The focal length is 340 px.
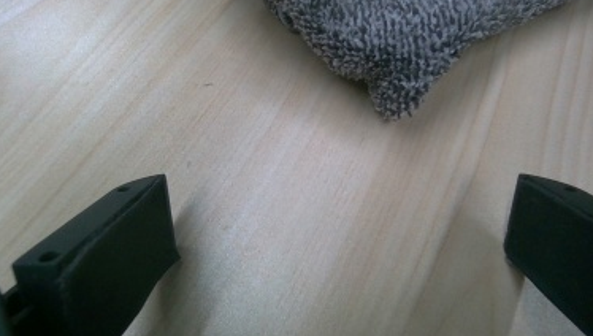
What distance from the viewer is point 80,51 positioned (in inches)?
5.16

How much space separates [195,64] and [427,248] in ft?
0.332

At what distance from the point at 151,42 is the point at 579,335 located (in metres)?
0.163

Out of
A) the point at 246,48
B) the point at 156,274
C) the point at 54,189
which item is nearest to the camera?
the point at 156,274

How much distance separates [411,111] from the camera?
0.102m

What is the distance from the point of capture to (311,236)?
0.322 ft

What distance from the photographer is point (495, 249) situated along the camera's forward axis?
9.6 centimetres

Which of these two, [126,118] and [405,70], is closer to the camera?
[405,70]

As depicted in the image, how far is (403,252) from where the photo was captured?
0.096m

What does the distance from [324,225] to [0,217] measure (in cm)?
9.4

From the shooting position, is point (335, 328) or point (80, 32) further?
point (80, 32)

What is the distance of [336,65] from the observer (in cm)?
10.2

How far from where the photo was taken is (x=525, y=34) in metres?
0.134

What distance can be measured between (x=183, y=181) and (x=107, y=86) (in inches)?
1.97

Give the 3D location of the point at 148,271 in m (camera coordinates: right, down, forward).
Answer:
(-0.031, 0.022, 0.072)

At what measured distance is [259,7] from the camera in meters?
0.141

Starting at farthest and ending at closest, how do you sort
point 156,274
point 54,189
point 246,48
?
point 246,48
point 54,189
point 156,274

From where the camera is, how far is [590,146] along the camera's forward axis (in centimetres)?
11.1

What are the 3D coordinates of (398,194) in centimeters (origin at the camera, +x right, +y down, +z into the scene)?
(3.1, 0.8, 10.4)

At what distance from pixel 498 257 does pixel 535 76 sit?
2.87 inches

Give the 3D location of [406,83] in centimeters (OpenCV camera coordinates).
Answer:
(3.1, -2.4, 9.6)

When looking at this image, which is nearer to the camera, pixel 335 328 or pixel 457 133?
pixel 335 328

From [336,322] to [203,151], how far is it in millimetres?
64
